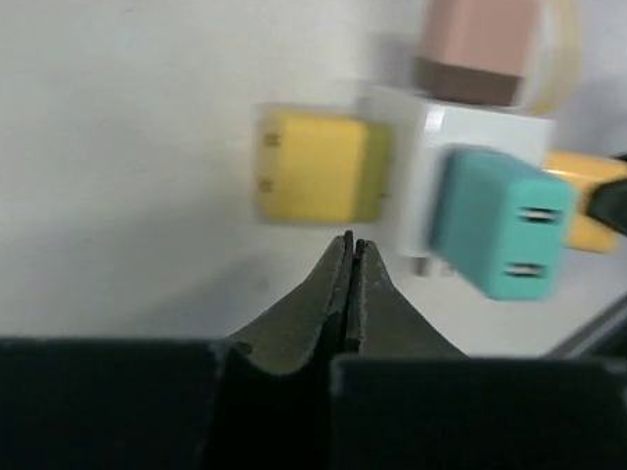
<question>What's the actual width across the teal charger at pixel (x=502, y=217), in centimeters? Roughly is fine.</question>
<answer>5cm</answer>
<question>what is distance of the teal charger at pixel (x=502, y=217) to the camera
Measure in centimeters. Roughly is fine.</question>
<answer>16cm</answer>
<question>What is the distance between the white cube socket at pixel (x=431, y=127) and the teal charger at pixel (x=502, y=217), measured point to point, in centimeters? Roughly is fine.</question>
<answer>5cm</answer>
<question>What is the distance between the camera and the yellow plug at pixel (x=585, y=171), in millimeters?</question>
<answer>233mm</answer>
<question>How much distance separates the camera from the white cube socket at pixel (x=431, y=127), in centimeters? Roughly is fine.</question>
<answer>19cm</answer>
